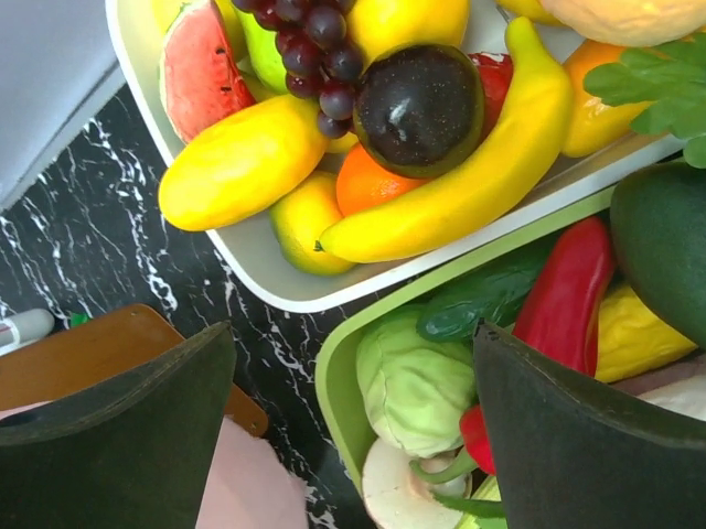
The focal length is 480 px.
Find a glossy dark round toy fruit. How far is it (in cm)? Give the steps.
Position in the image: (420, 90)
Edges: (418, 44), (418, 176)
Apparent span = 176 - 44 = 132 px
Physical span ≈ 6.0 cm
Distance from the camera = focal length * physical span / apparent span = 480 * 6.0 / 132 = 21.8 cm
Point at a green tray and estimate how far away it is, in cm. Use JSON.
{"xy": [335, 379], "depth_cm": 32.9}
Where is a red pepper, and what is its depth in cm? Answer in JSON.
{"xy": [557, 320], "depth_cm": 22.9}
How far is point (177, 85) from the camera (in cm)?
29.6
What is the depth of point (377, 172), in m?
0.279
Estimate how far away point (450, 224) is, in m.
0.244
